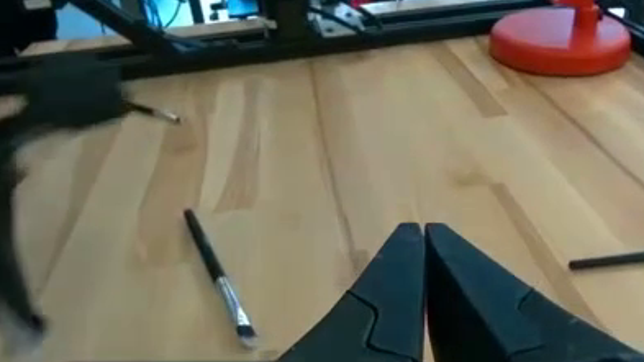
Operator: Is the spot at (161, 285) in excess of 200 mm from the lens?
Robot: yes
Operator: Say the depth of the spot at (264, 223). Measure in millimeters. Number only.
Robot: 373
Operator: Which of the spot at (466, 90) and the spot at (226, 63) is at the greater distance from the camera?
Robot: spot at (226, 63)
Operator: which of the spot at (171, 181) and the spot at (128, 282) does the camera see from farther away
Robot: spot at (171, 181)
Operator: What's the distance to the spot at (603, 113) from the camera position? Measure in millimeters. Number only.
Robot: 438
Operator: How long would a straight line from the spot at (466, 90) to the spot at (171, 181) be? Measure in millimeters. Number only.
Robot: 280
Operator: Using depth, how far is the spot at (128, 282) from the spot at (603, 113)? Measure in millimeters. Number only.
Robot: 393
